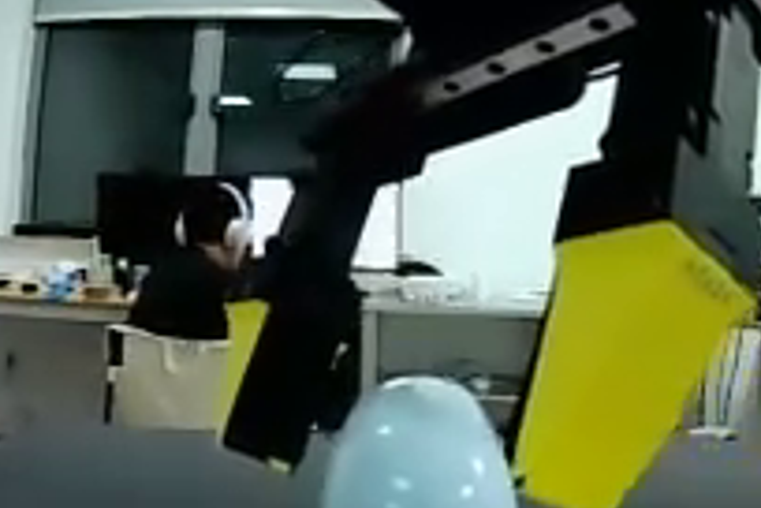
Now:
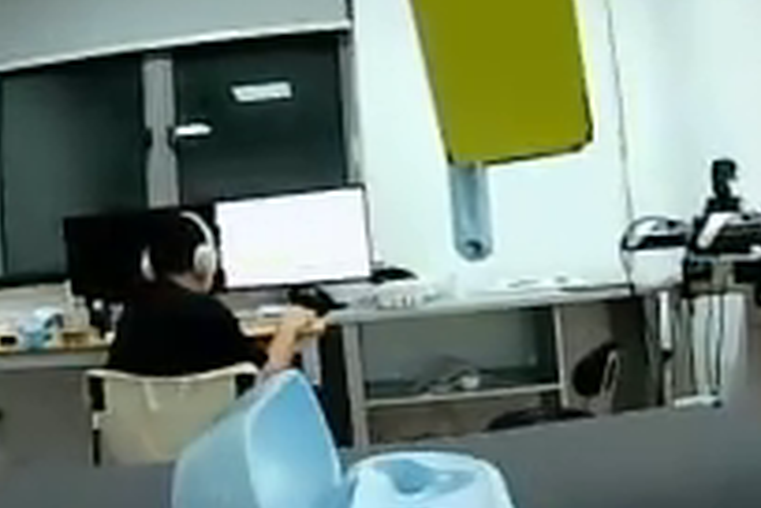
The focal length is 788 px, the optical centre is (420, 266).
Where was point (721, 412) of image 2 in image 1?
[730, 445]
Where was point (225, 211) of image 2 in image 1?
[261, 186]
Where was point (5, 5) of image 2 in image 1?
out of view
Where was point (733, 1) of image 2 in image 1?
out of view
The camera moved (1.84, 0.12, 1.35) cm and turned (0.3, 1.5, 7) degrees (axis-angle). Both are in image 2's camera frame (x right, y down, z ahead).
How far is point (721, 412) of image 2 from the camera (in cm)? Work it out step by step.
Same point in image 1: (730, 445)
Lens distortion: too large to triangulate
Depth by eye: about 67.7 cm
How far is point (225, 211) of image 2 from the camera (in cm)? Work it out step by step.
Same point in image 1: (261, 186)
Lens distortion: small
With the camera's turn undone = (261, 186) rotated by (-0.3, -1.5, -7) degrees = (231, 211)
Shift in x = 231 - 225 = 6 px, too small to triangulate
Depth by eye: about 277.6 cm
